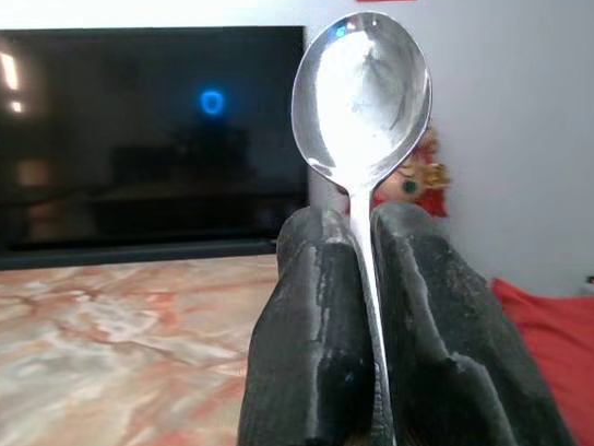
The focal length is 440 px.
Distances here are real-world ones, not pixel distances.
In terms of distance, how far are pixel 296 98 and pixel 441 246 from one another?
69mm

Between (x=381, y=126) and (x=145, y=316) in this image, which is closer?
(x=381, y=126)

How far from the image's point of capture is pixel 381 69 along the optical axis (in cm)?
12.0

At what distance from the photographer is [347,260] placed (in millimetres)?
75

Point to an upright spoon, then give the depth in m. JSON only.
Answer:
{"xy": [360, 94], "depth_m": 0.121}

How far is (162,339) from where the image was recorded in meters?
0.542

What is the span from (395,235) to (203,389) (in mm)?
408

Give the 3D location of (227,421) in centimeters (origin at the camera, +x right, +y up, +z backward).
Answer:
(-6.2, -17.8, -38.9)

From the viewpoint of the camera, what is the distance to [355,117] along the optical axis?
0.121m

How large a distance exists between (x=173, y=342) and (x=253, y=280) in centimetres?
23.5

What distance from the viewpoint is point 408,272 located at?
0.228ft

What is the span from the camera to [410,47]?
119 mm

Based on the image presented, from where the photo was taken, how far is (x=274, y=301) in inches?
2.73

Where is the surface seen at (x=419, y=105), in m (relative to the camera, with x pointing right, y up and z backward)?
(0.032, 0.031, -0.117)

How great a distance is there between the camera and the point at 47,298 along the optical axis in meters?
0.688

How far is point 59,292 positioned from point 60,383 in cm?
30.2

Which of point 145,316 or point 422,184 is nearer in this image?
point 145,316

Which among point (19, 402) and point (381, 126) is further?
point (19, 402)
